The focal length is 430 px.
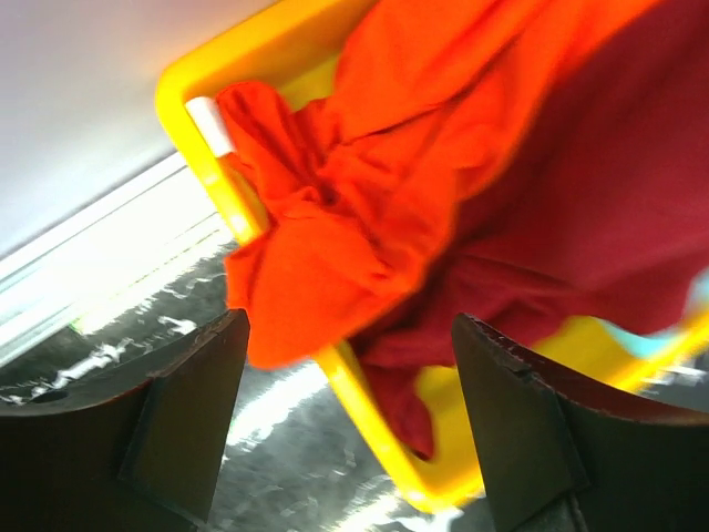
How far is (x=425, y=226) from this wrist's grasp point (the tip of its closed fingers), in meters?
0.053

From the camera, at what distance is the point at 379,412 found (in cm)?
20.9

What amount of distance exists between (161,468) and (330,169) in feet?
0.472

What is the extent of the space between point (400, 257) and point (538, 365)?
0.088 m

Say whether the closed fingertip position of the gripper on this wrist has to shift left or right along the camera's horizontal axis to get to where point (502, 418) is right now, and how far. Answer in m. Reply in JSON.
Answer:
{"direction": "right", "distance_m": 0.037}

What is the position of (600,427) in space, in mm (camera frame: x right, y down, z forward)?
(36, 23, 64)

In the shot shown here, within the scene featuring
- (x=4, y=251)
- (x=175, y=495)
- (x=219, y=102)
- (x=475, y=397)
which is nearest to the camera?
(x=175, y=495)

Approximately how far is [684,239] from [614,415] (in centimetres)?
9.7

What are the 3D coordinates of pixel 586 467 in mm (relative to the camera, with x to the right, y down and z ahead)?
(36, 31, 67)

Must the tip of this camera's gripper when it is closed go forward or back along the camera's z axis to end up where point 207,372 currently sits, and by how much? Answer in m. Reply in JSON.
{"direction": "back", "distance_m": 0.039}

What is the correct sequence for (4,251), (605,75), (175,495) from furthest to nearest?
(4,251)
(605,75)
(175,495)

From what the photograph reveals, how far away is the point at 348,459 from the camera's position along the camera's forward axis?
275 mm

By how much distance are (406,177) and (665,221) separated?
91 millimetres

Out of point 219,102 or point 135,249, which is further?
point 135,249

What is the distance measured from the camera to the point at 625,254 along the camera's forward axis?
0.460ft

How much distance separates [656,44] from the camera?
14.5cm

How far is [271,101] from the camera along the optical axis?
7.82 inches

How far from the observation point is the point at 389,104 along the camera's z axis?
17.1 cm

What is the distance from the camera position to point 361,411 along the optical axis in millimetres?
206

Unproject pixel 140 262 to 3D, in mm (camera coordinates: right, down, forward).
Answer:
(-125, -5, 248)

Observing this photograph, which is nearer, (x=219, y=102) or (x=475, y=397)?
(x=475, y=397)

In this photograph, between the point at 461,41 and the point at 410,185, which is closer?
the point at 461,41

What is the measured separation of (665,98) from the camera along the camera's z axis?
0.453 feet

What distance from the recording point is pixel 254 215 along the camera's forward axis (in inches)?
7.53

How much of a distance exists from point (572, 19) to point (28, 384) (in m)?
0.324

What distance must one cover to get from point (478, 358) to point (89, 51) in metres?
0.162

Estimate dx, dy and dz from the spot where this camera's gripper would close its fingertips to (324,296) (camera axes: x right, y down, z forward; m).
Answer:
(-0.012, -0.008, 0.033)
